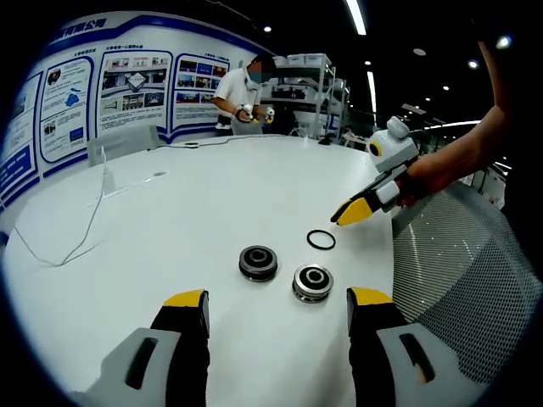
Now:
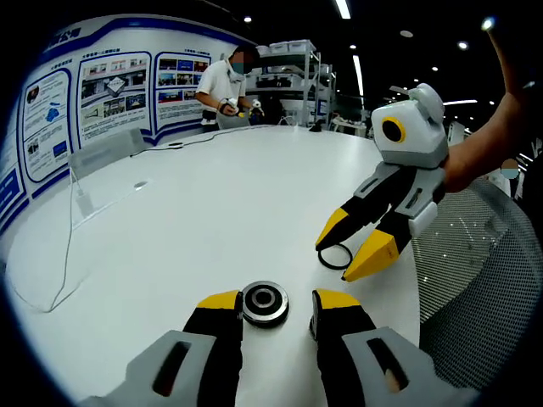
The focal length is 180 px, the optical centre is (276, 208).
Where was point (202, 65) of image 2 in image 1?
[220, 70]
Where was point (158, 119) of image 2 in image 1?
[174, 119]
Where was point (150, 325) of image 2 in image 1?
[162, 274]
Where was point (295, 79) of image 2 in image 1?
[309, 91]
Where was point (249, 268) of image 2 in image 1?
[251, 240]
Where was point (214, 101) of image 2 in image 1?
[230, 106]
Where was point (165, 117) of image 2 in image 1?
[181, 117]
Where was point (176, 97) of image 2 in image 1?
[193, 99]
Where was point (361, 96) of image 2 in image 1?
[374, 112]
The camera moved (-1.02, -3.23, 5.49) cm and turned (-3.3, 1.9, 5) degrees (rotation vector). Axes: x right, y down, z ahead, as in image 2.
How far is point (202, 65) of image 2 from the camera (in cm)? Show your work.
Match in image 1: (220, 70)
Lens distortion: too large to triangulate
Estimated depth ≈ 179.5 cm
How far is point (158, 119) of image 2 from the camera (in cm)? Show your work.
Match in image 1: (174, 119)
Lens distortion: too large to triangulate
Estimated depth ≈ 165.7 cm
